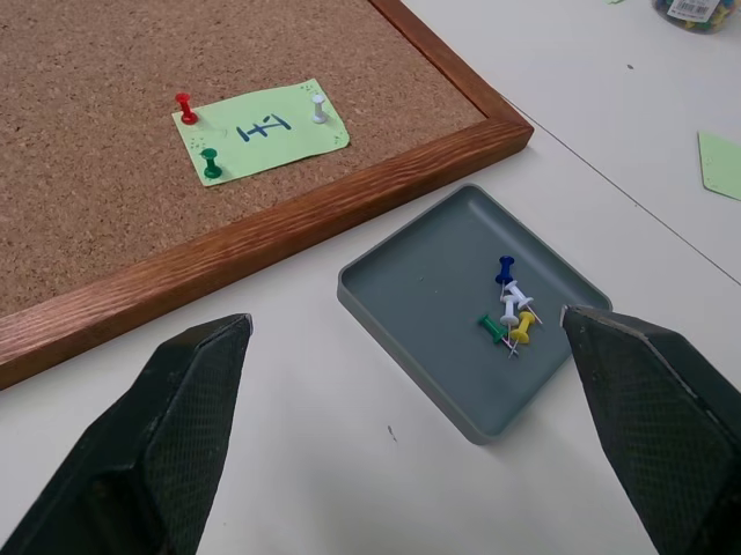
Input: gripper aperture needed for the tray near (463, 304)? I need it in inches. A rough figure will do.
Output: 4 in
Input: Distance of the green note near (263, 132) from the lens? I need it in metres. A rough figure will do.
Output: 0.22 m
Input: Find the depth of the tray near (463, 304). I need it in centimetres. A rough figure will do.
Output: 20 cm
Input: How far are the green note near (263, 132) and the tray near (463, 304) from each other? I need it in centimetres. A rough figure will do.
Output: 13 cm
